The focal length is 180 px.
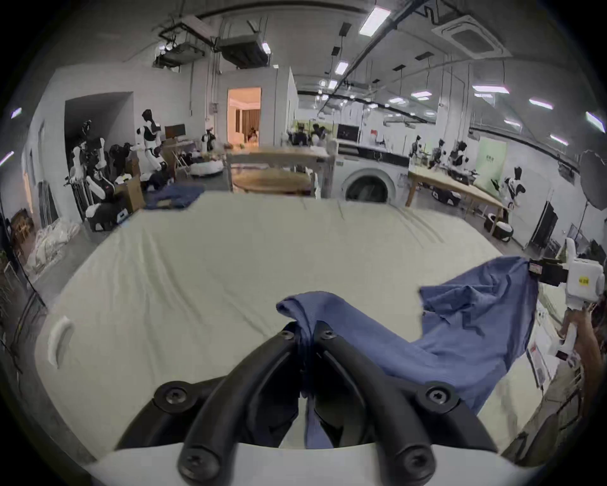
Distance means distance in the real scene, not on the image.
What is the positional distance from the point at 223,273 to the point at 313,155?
3.575ft

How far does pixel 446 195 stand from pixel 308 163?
3679 mm

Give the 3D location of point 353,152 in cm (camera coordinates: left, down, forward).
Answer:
(-33.9, -62.0, 111.0)

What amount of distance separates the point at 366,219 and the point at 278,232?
0.380m

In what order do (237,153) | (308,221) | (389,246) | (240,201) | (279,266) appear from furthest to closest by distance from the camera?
(237,153)
(240,201)
(308,221)
(389,246)
(279,266)

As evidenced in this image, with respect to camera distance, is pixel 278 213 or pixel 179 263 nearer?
pixel 179 263

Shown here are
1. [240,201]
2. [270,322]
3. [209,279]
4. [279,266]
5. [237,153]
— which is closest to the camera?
[270,322]

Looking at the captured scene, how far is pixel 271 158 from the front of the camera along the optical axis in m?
1.230

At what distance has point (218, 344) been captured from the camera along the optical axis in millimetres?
266

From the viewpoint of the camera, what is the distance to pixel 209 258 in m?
0.445

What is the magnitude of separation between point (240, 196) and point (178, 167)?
3.835m

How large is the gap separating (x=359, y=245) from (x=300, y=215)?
26.7cm

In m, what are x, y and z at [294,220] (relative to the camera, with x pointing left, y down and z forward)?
(0.035, -0.083, 0.667)

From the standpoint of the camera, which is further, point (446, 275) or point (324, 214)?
point (324, 214)

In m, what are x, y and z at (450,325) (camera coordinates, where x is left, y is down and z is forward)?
(-0.281, 0.157, 0.244)

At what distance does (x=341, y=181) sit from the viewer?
123.6 cm

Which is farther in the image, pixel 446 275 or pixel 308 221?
pixel 308 221

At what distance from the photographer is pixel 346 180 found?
1.231 metres

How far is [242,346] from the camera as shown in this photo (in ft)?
0.892

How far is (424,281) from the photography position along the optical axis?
437mm

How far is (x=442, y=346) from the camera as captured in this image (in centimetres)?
21.3

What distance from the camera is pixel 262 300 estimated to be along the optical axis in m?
0.361

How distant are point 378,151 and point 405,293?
3.520ft
